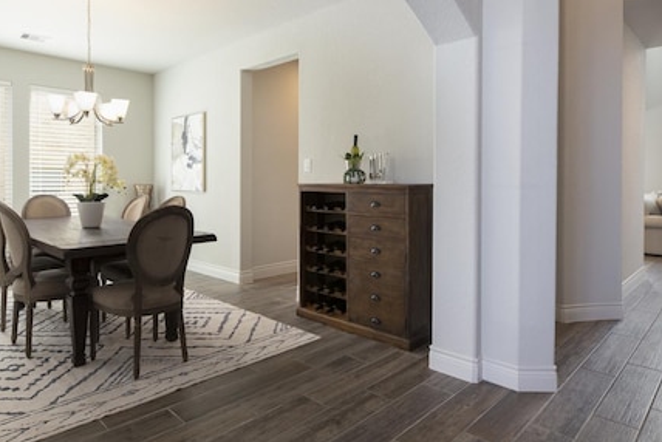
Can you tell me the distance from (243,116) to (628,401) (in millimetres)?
3868

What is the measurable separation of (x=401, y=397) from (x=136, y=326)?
1489 mm

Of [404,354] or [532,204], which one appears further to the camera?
[404,354]

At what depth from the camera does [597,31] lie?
3789 mm

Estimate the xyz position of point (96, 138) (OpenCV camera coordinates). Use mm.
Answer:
(-3192, -1123, 5313)

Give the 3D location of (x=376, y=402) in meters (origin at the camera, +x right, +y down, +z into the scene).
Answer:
(0.21, 0.92, 2.34)

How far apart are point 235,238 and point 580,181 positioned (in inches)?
131

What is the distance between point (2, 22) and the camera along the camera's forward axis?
360cm

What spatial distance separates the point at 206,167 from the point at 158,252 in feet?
9.39

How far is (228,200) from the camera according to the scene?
15.9 feet

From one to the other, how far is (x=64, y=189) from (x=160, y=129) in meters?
1.52

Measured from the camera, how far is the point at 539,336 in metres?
2.57

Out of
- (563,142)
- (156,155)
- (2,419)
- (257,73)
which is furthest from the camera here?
(156,155)

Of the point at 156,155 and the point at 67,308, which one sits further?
the point at 156,155

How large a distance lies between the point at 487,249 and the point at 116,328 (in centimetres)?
268

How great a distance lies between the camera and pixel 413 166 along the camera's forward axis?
3.41 meters

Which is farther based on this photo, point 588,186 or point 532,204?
point 588,186

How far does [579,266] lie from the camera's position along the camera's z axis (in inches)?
157

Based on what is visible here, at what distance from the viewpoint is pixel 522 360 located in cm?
258

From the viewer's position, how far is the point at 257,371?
262 cm

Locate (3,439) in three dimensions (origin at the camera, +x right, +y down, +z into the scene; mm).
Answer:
(-1451, 969, 1786)

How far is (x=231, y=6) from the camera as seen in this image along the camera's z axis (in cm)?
362

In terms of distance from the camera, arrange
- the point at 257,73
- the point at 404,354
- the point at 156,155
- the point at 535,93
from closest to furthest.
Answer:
the point at 535,93 < the point at 404,354 < the point at 257,73 < the point at 156,155
